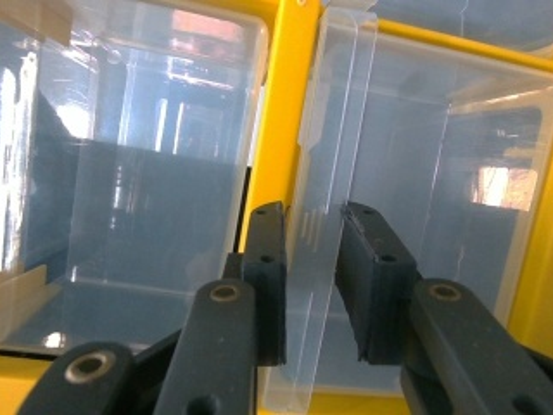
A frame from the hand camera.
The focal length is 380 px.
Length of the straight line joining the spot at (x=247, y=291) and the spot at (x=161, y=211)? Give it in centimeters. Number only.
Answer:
12.6
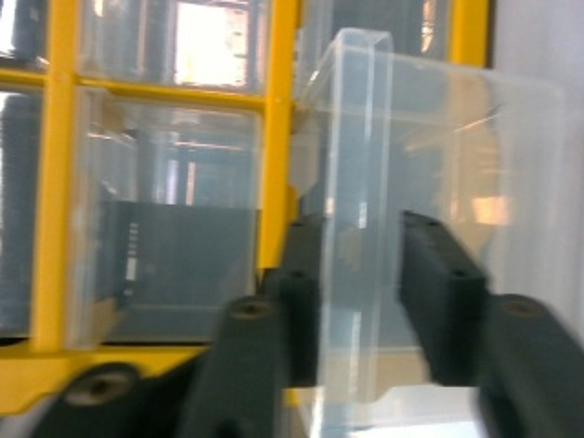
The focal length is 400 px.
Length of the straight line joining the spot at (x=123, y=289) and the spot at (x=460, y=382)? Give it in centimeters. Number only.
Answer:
16.4
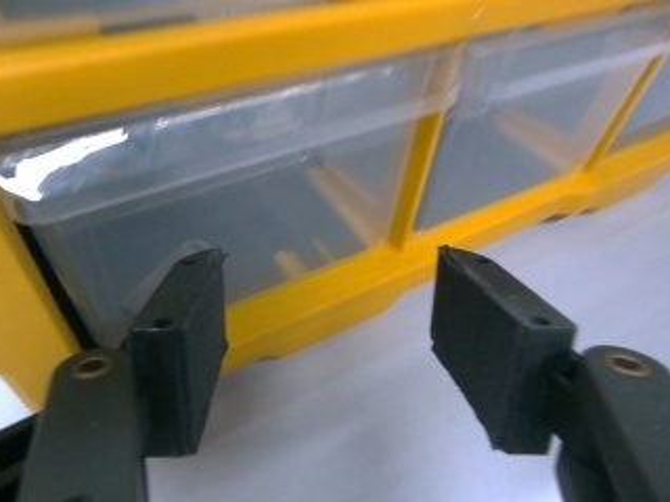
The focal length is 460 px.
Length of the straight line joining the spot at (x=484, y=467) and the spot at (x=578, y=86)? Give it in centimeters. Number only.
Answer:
14.7
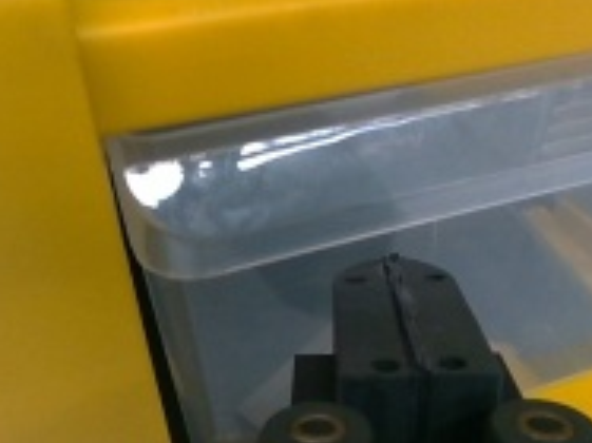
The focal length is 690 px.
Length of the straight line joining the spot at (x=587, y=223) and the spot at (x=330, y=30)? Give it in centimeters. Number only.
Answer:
7.2
